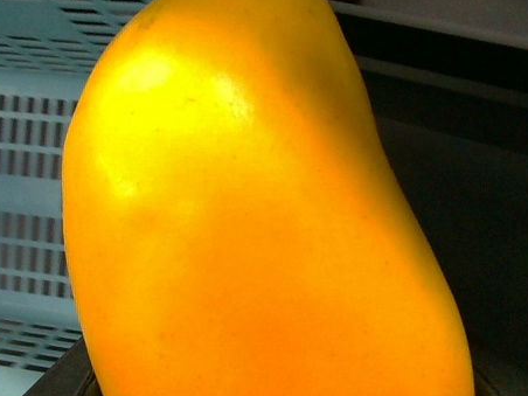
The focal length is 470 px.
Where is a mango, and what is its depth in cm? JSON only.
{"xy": [262, 248], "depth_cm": 6.2}
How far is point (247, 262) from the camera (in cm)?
6.2
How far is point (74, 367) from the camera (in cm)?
7.4
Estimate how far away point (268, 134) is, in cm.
6.2
